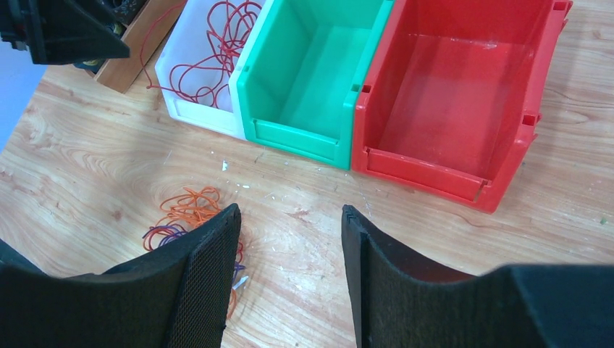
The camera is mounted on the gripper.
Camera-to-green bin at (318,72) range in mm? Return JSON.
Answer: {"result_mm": 363}
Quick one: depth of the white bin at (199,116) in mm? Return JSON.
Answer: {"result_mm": 361}
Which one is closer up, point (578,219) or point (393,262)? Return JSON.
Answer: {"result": "point (393,262)"}
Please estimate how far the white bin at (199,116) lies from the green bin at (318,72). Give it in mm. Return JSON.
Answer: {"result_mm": 148}
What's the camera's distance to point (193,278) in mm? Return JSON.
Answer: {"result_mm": 85}
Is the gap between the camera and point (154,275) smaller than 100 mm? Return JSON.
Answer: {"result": true}
